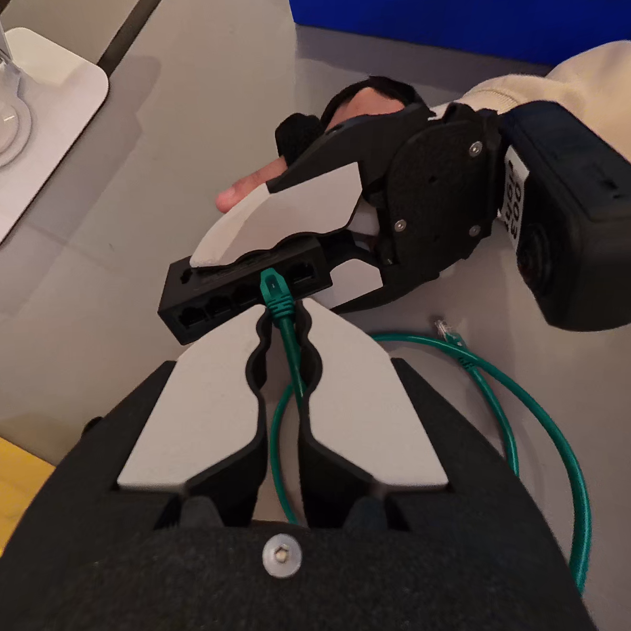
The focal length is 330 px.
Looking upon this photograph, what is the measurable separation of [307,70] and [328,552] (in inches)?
14.35

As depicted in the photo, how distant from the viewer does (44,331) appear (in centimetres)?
27.6

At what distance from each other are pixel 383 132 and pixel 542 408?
0.637 ft

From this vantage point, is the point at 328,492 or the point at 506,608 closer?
the point at 506,608

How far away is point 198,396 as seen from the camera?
0.079 metres

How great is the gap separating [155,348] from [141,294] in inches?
2.00

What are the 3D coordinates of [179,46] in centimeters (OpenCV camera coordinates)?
(-13.6, -26.5, 32.4)

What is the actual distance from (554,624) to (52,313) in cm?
36.3

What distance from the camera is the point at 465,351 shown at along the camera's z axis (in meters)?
0.235

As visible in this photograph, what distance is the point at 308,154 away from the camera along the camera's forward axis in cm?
13.9

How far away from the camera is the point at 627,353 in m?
0.241

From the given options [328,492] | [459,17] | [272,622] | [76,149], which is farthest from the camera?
[76,149]

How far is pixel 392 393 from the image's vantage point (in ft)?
0.275

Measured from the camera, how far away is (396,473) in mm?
65

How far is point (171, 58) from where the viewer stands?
32.2cm

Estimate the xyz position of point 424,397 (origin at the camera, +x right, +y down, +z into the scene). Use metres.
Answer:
(0.027, 0.021, 0.083)

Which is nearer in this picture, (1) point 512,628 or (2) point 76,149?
(1) point 512,628

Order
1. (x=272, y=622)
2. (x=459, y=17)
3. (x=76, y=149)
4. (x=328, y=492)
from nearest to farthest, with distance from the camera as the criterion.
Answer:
(x=272, y=622)
(x=328, y=492)
(x=459, y=17)
(x=76, y=149)

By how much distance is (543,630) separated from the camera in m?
0.043

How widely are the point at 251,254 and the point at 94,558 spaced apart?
0.421 feet

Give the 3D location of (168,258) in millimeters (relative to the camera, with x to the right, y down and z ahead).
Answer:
(-131, -49, 281)

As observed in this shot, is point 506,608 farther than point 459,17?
No

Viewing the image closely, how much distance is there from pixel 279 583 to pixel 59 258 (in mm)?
353
